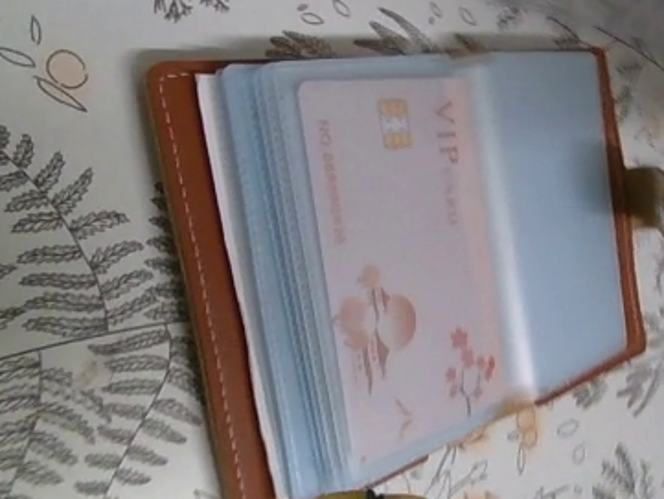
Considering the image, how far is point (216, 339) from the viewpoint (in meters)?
0.147

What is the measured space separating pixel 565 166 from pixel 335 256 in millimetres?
90

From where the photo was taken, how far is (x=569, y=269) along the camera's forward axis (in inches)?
8.25

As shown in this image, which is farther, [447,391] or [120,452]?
[447,391]

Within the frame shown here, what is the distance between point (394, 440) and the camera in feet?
0.545

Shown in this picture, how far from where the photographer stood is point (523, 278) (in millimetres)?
196

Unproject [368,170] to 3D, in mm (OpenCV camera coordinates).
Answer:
(8, -18, 164)

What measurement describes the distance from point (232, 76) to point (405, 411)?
8.5 cm

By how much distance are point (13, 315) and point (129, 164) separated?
3.6cm

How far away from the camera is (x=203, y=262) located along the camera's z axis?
5.73 inches

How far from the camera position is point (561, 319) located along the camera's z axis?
20.7cm

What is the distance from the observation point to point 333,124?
0.519ft

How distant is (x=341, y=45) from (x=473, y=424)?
0.334 feet

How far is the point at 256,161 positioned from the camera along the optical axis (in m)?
0.150

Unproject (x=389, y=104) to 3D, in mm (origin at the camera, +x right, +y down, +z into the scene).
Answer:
(13, -34, 168)

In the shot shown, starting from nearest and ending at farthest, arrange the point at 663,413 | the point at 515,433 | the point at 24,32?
1. the point at 24,32
2. the point at 515,433
3. the point at 663,413

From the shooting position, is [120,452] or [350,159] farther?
[350,159]

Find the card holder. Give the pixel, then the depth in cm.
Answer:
(561, 218), 20.8 cm
